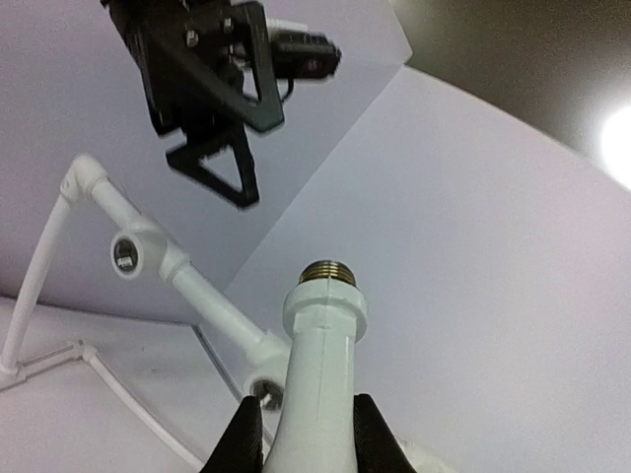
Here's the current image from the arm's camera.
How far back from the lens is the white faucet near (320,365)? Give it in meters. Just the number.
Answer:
0.084
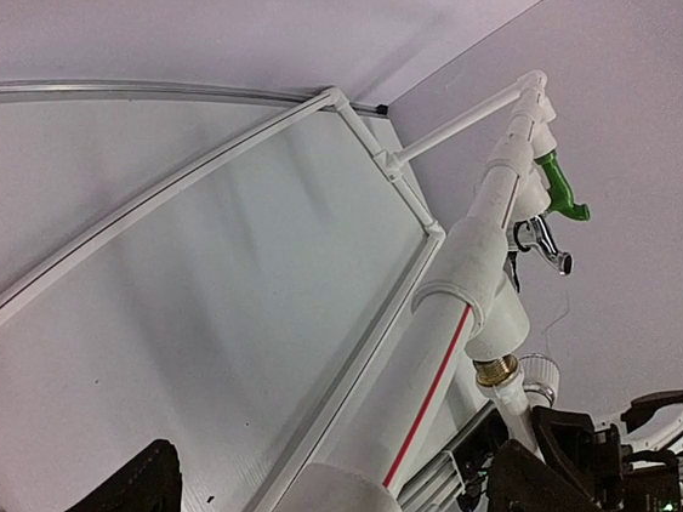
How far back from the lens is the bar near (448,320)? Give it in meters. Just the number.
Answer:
0.161
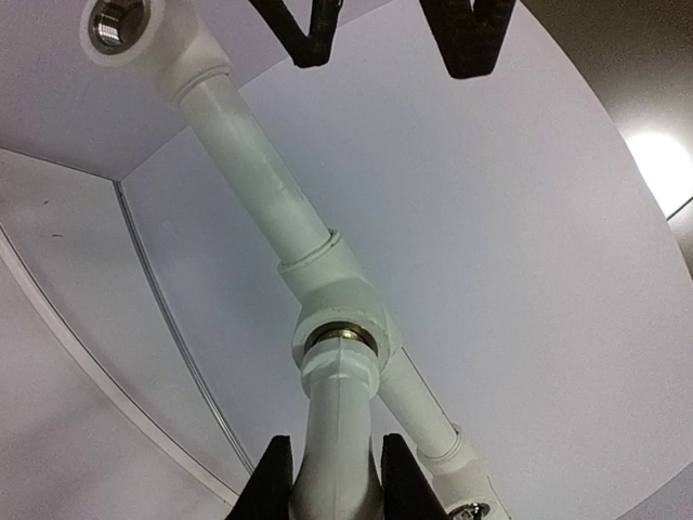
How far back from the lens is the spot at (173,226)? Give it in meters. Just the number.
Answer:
0.678
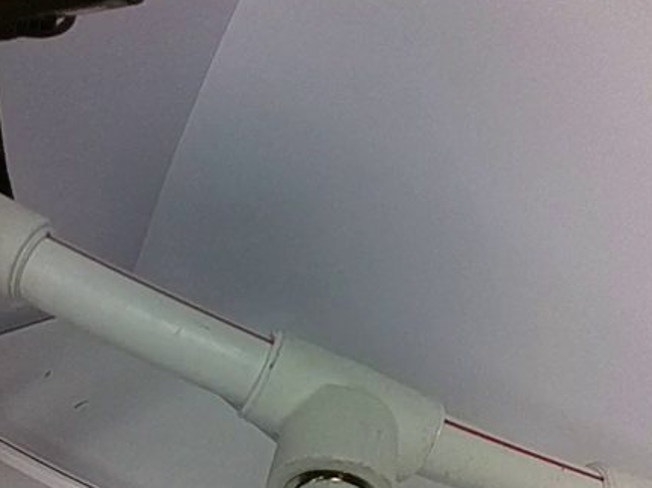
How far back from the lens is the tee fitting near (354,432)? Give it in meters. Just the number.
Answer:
0.138
